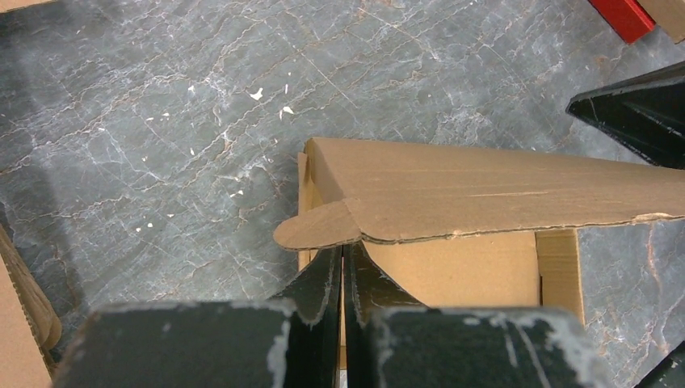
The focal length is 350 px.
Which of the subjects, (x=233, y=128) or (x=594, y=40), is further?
(x=594, y=40)

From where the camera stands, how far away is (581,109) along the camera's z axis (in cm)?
25.8

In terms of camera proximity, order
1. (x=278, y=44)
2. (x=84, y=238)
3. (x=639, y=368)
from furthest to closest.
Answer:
(x=639, y=368) > (x=278, y=44) > (x=84, y=238)

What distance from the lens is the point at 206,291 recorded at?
0.226 m

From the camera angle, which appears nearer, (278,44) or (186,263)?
(186,263)

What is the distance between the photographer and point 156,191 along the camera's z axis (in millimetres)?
230

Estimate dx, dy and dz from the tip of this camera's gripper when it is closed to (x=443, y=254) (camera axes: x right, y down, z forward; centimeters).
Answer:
(7.7, 2.8, 12.4)

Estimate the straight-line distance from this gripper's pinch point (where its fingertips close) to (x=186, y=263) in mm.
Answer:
132

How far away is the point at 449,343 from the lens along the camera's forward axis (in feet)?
0.102

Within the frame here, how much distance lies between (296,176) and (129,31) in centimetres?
15.7

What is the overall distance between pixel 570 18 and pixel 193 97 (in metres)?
0.381

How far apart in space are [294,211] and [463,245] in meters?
0.137

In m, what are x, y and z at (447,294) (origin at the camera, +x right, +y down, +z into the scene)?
(0.077, 0.076, 0.267)

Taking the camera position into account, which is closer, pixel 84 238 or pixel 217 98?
pixel 84 238

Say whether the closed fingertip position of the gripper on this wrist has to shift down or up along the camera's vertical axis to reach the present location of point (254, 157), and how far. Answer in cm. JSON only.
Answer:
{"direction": "up", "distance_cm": 4.6}

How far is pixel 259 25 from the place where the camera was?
0.273 m

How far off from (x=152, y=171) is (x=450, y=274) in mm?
228

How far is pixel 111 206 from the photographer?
0.222 meters

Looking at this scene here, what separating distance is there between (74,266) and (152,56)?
14.9 centimetres

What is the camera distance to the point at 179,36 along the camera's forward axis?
0.838 ft

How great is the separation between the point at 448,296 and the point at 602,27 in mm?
341

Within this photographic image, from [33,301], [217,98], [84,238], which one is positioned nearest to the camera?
[33,301]

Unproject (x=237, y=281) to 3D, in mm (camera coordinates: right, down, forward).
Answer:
(-73, 58, 232)

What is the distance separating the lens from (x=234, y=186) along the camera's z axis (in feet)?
0.800

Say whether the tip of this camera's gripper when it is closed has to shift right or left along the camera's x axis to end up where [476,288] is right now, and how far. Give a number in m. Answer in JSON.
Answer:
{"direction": "right", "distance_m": 0.103}

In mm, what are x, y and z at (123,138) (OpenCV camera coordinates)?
(-150, -38, 232)

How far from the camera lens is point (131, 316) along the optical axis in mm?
33
